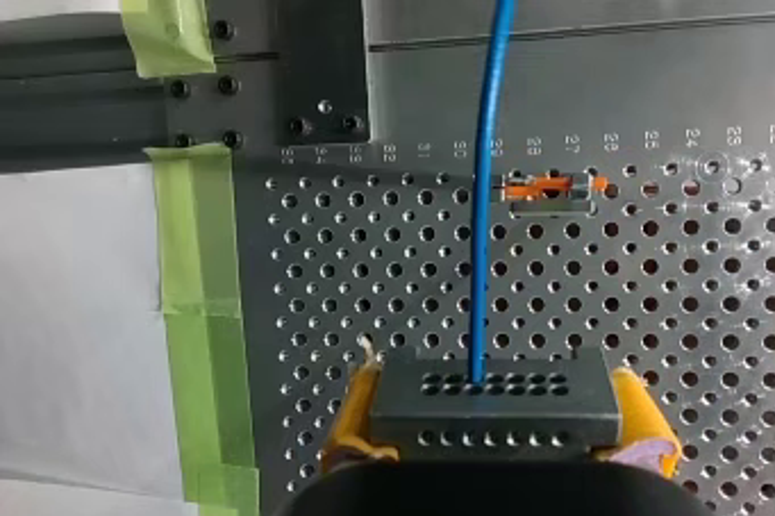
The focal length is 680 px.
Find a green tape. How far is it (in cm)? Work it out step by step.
Position in the image: (164, 23)
Edge pixels: (129, 40), (208, 32)
Size in the image = √((208 - 129)² + (40 - 32)²) = 79 px
Physical size ≈ 4.7 cm
Distance from the camera = focal length · physical size / size in the image = 680 · 4.7 / 79 = 40.5 cm
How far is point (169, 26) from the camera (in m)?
0.383
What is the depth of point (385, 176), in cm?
37.8
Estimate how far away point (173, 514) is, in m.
0.434
